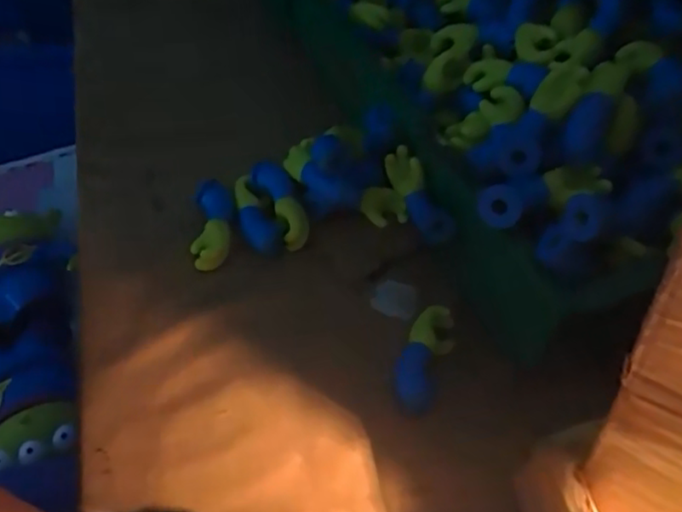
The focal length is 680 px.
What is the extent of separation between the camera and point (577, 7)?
0.430m

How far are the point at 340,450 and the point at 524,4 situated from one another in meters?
0.316

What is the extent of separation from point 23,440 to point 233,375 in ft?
0.694

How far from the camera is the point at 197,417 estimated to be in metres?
0.381

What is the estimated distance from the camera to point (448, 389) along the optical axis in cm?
40.3

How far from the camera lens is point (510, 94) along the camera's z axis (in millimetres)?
412

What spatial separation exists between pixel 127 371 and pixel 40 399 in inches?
7.70

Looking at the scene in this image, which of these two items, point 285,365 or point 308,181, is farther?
point 308,181

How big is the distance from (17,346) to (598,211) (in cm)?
47.2

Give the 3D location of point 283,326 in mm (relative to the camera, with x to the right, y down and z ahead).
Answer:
(-36, 43, 421)

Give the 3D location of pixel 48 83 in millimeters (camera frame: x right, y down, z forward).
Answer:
(-334, -196, 744)

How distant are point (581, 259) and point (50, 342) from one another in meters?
0.438

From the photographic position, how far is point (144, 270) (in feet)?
1.468

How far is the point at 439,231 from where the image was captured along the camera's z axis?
17.44 inches

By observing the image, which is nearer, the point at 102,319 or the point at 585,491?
the point at 585,491

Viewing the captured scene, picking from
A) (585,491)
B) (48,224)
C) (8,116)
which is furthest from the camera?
(8,116)

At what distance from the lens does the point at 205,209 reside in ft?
1.571

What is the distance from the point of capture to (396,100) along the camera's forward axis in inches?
18.13

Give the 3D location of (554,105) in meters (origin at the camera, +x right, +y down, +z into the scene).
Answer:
(0.114, -0.081, 0.373)

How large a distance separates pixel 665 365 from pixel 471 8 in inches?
14.76

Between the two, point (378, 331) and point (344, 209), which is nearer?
point (378, 331)

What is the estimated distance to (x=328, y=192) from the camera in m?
0.465

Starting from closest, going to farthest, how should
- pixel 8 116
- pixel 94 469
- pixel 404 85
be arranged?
1. pixel 94 469
2. pixel 404 85
3. pixel 8 116
